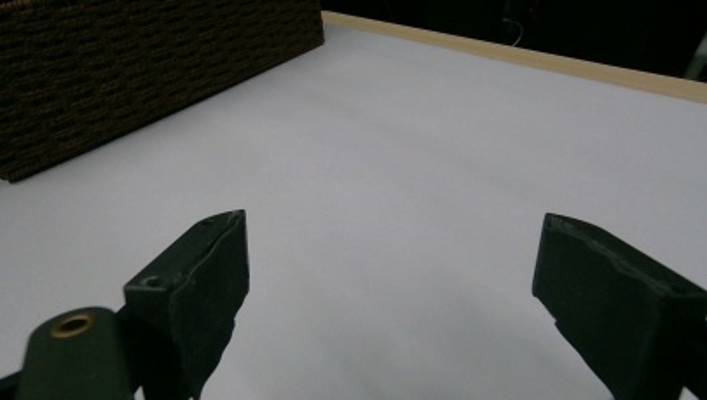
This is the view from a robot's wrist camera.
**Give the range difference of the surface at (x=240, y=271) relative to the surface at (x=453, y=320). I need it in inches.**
About -4 in

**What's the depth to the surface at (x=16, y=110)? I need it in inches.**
About 12 in

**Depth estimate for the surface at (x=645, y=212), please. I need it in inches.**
About 9 in

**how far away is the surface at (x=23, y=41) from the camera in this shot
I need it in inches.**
About 12 in

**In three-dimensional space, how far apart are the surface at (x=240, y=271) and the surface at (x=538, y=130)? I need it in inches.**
About 12 in

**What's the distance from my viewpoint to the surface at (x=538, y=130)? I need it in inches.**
About 12 in

